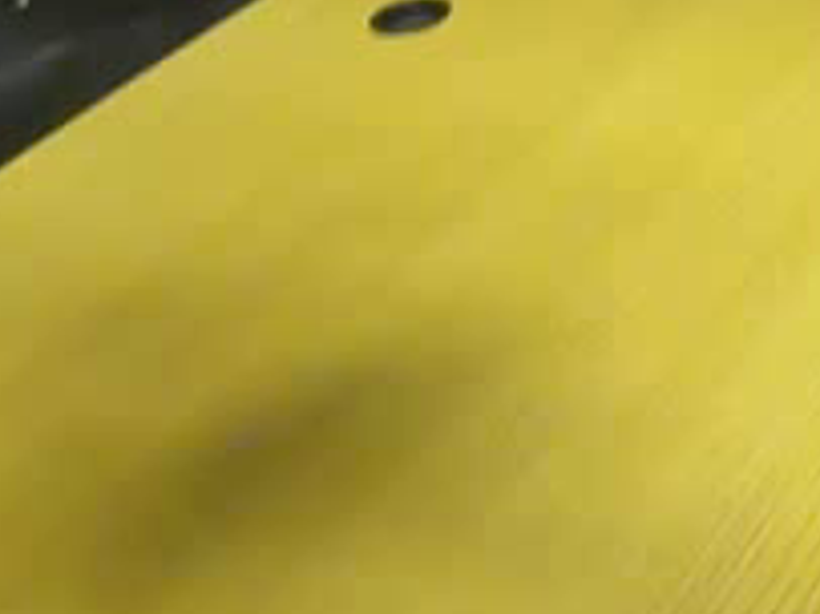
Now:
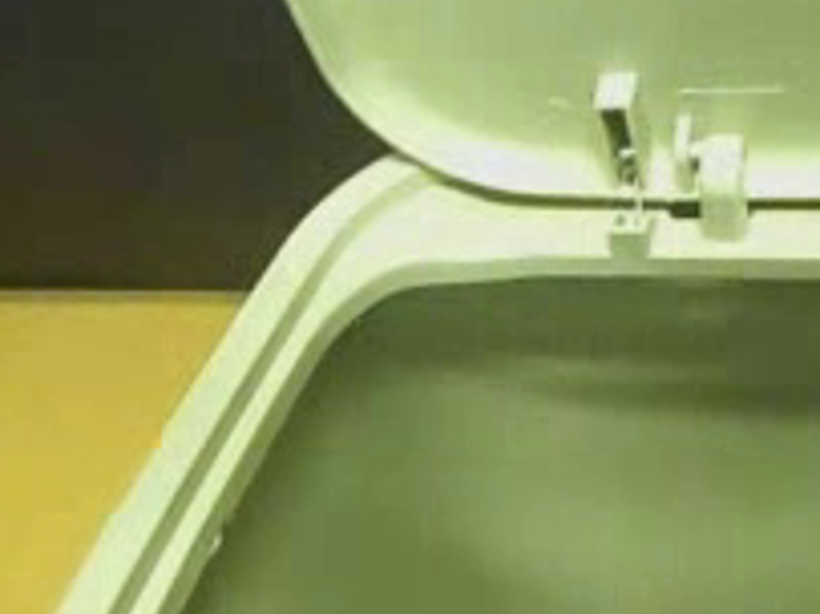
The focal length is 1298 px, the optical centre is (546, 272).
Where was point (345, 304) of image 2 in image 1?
out of view
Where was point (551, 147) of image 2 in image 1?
out of view
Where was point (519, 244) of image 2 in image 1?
out of view
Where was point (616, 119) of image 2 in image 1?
out of view
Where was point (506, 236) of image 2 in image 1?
out of view
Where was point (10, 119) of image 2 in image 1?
out of view
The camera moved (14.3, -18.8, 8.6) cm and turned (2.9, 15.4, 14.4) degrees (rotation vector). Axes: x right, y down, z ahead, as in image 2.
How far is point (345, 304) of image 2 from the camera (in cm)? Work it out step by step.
Match in image 1: out of view, so can't triangulate
Depth ≈ 21.2 cm
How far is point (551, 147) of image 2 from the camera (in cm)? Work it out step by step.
Match in image 1: out of view, so can't triangulate
Depth ≈ 22.1 cm
